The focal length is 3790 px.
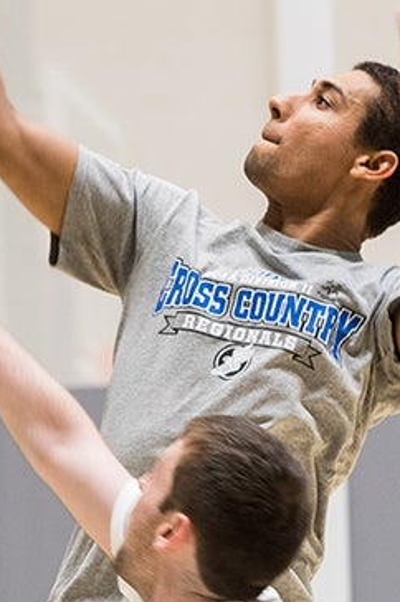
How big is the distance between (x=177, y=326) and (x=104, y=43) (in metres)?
5.41

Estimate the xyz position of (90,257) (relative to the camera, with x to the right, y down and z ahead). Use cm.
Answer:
(-18, -7, 637)

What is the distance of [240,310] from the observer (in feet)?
19.7

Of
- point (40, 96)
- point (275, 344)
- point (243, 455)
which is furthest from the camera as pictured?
point (40, 96)

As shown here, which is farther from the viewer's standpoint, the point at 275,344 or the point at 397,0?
the point at 397,0

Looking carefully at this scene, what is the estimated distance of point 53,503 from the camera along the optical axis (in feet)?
35.6

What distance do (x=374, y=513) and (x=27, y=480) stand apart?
3.28 feet

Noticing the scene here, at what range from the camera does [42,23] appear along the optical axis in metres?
11.3

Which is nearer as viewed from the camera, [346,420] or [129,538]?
[129,538]

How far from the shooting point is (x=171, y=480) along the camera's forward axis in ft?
15.9

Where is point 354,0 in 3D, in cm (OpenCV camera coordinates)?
(46, -90, 1138)

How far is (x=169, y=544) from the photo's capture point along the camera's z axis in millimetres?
4747

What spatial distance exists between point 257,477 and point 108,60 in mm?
6753

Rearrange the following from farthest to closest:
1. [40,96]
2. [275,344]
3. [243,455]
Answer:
[40,96]
[275,344]
[243,455]

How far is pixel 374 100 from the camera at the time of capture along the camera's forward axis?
6566mm

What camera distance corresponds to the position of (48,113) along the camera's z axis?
1122cm

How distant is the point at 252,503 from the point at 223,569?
0.09 m

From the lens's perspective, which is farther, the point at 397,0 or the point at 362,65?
the point at 397,0

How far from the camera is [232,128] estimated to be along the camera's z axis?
37.0 ft

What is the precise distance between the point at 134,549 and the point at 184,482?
18 cm

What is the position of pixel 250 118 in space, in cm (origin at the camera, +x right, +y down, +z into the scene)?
(15, -54, 1127)

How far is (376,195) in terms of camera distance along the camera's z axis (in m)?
6.55

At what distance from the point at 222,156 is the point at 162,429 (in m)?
5.45
